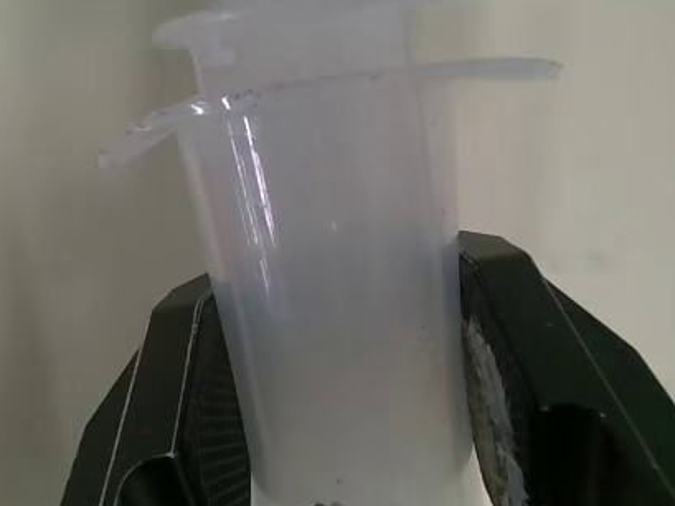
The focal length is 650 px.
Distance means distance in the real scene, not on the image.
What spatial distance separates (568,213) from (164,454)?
0.083 metres

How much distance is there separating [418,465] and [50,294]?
0.258 feet

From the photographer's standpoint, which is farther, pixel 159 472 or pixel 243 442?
pixel 243 442

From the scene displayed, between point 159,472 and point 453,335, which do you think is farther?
point 453,335

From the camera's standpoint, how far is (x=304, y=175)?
0.245ft

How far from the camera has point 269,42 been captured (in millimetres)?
73

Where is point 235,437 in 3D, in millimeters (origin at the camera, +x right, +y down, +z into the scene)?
(-12, 22, 79)

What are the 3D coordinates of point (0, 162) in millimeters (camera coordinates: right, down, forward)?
(-66, -18, 123)

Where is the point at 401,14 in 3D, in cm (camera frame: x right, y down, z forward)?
(0.7, -2.7, 7.5)

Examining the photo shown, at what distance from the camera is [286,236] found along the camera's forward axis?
0.076 meters

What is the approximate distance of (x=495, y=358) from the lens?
71mm

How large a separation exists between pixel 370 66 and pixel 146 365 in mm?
42

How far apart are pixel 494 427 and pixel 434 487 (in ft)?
0.058

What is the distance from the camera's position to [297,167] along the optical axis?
7.4cm

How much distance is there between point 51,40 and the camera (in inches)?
4.71

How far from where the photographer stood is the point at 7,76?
0.121 m

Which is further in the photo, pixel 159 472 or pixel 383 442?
pixel 383 442

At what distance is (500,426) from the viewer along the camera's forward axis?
7.2 centimetres

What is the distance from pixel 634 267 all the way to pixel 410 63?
66 millimetres

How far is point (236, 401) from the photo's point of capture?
0.083 metres

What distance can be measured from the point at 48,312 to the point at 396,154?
8.3 centimetres
